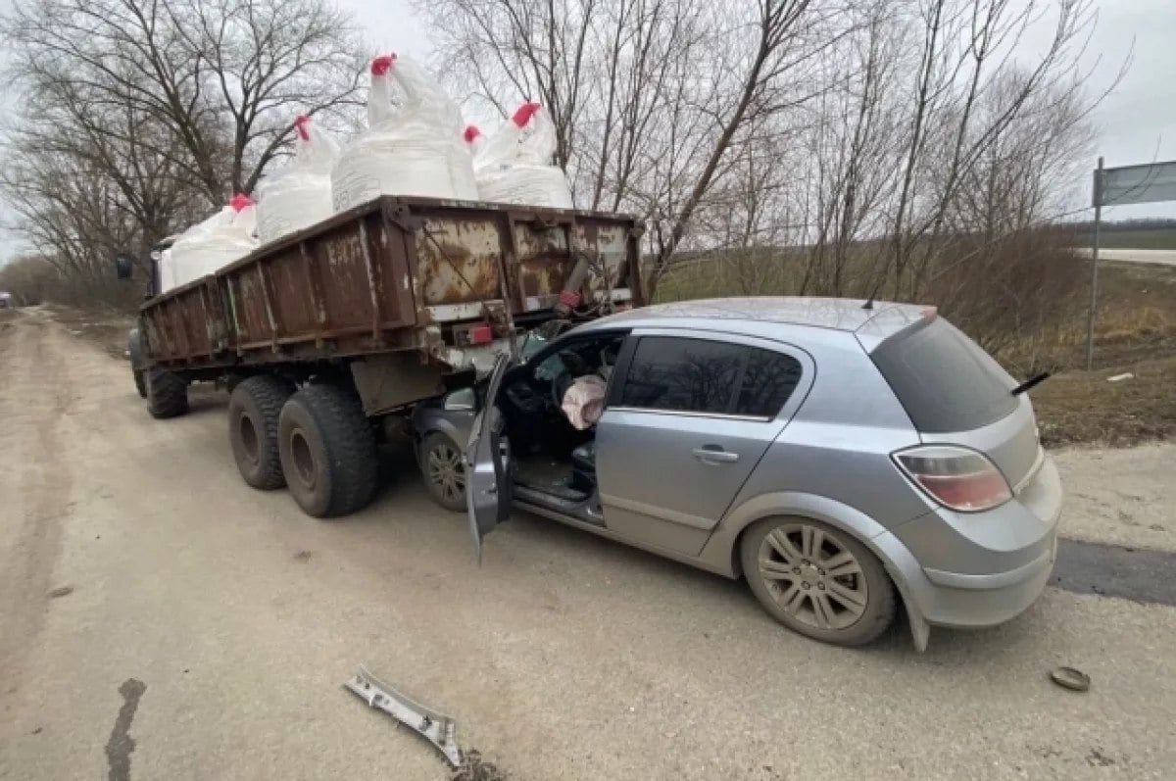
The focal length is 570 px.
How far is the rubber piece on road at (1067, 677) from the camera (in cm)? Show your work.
Edges: (1050, 671), (1090, 687)
True span ≈ 16.9 cm
Span in the image = √((1090 − 1050)² + (687 − 671)²) = 43 px
Distance from the camera = focal length × true span ÷ span in the image = 570 × 16.9 ÷ 43 = 224.0 cm
